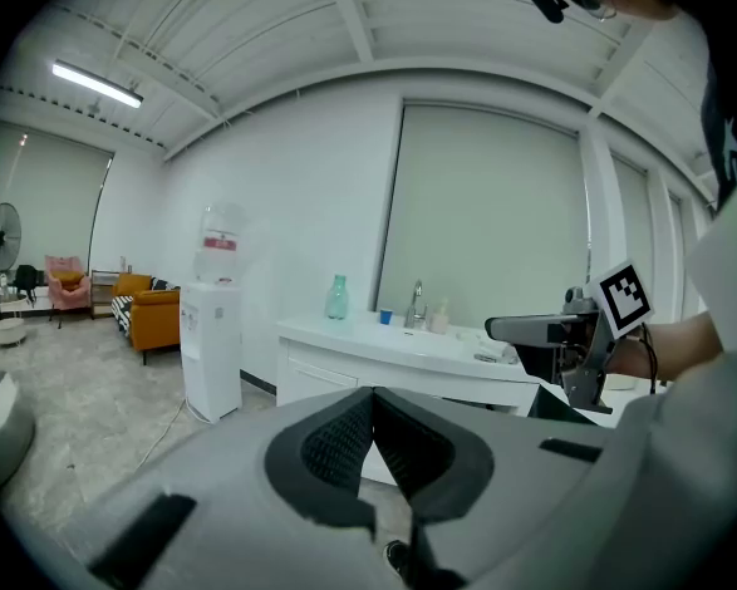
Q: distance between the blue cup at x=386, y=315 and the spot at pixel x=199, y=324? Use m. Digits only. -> 1.025
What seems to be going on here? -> A person seems to be using handheld grippers near a sink, perhaps to handle the things on the counter.
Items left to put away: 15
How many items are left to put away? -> There are 15 items left to put away.
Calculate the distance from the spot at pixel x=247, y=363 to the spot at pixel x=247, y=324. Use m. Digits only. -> 0.345
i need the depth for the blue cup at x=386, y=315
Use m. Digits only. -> 1.003
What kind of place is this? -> An indoor room with a sink counter
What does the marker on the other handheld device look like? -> It is a white square with a blocky black-and-white pattern.
